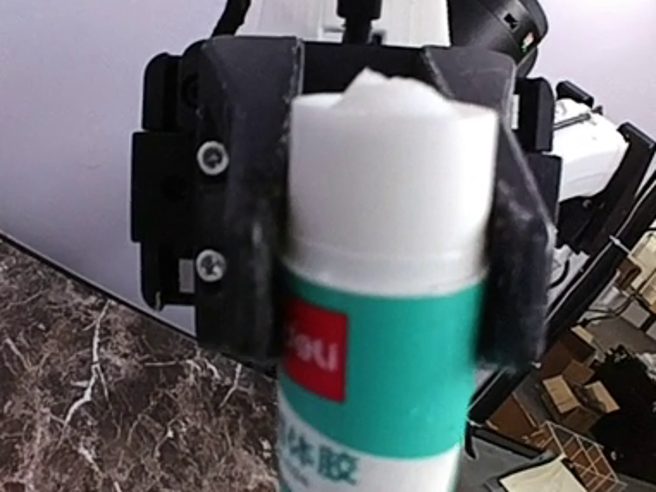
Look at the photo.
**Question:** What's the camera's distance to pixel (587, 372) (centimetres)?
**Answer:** Looks like 343.6 cm.

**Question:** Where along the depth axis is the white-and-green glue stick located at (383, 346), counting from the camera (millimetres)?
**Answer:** Roughly 55 mm.

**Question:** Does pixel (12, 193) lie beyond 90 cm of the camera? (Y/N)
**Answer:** N.

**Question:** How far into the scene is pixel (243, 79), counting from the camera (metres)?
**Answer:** Depth: 0.092 m.

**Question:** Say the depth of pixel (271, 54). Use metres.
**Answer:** About 0.104 m from the camera.

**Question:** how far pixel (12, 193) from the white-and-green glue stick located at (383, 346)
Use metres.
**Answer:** I get 0.711 m.

